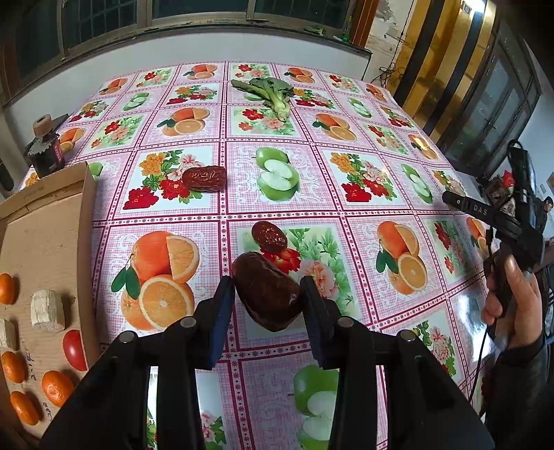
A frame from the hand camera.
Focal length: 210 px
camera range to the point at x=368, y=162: 0.285 meters
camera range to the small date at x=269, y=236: 0.178 meters
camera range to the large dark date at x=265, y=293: 0.101 meters
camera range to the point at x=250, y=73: 0.418 meters
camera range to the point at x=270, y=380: 0.127 meters
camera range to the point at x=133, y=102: 0.320 meters
